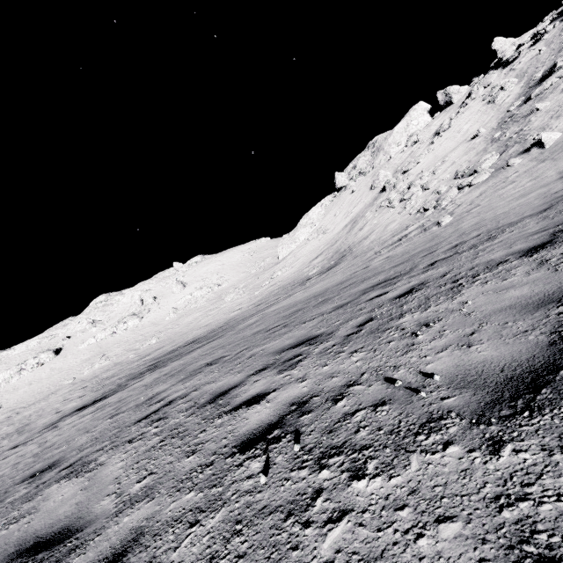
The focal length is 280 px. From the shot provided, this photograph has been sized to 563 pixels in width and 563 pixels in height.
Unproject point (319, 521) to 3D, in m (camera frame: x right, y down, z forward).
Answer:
(0.21, 1.30, 1.53)

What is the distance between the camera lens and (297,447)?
2.14m

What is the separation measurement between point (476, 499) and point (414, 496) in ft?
0.90

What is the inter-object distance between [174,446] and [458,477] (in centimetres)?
330

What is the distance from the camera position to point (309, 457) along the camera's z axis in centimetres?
211

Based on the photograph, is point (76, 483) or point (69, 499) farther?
point (76, 483)

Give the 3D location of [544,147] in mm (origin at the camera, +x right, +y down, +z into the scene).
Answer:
(14597, -7457, 15648)

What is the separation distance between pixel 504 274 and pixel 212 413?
15.3ft

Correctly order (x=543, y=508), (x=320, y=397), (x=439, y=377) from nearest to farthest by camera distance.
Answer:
(x=543, y=508)
(x=439, y=377)
(x=320, y=397)

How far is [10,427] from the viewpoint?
92.2ft

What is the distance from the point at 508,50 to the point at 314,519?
43645 mm

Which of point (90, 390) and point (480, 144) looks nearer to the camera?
point (480, 144)

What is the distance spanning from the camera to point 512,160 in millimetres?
16891

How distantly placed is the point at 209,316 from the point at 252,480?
3931 cm

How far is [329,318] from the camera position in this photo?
6.64 meters

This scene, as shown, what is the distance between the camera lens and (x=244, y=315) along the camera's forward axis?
2662 cm

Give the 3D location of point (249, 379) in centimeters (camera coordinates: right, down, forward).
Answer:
(-55, 169, 484)

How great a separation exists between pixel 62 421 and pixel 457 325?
19.8 meters

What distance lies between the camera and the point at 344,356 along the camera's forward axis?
12.5 ft

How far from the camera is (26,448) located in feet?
39.0

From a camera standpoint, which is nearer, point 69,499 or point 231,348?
point 69,499

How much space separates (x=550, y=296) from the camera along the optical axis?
2801mm

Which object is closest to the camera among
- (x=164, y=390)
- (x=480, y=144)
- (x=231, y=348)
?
(x=164, y=390)
